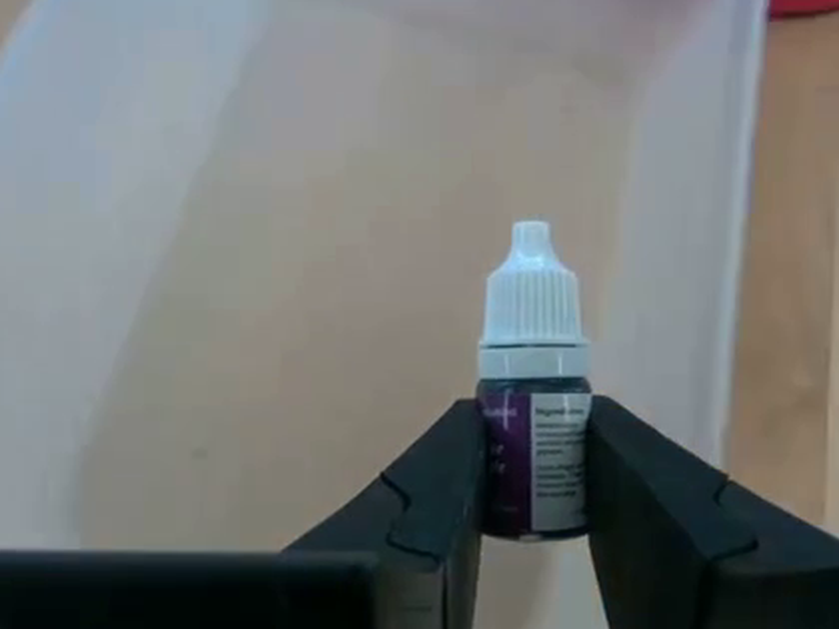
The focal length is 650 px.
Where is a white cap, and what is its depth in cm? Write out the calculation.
Pixel: (532, 334)
Endpoints: (486, 300), (578, 300)
Size in the image = 578 − 486 = 92 px
Real size ≈ 1.5 cm
Distance from the camera = focal length × real size ÷ size in the image = 650 × 1.5 ÷ 92 = 10.6 cm
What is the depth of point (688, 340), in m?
0.176
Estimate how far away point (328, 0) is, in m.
0.203
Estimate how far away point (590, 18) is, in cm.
20.9
